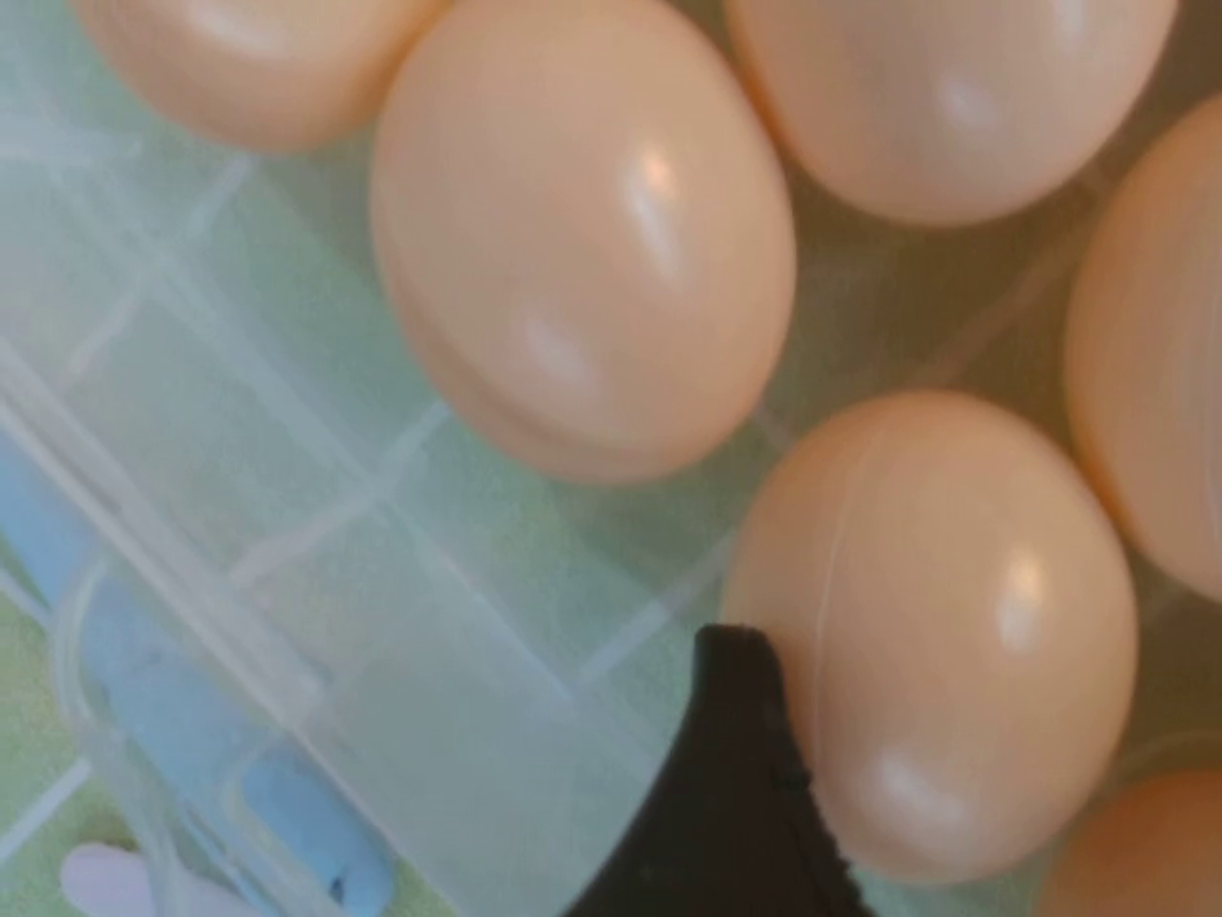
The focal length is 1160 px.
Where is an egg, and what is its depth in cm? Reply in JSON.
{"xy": [583, 218], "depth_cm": 11.0}
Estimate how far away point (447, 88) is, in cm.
11.2
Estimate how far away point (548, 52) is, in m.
0.11
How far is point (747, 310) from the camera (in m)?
0.12
